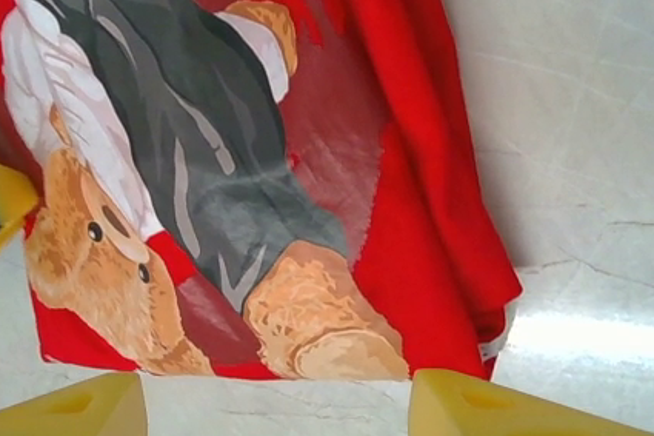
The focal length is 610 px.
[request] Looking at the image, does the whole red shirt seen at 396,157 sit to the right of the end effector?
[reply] yep
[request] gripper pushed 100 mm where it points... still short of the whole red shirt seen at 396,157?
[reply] nope
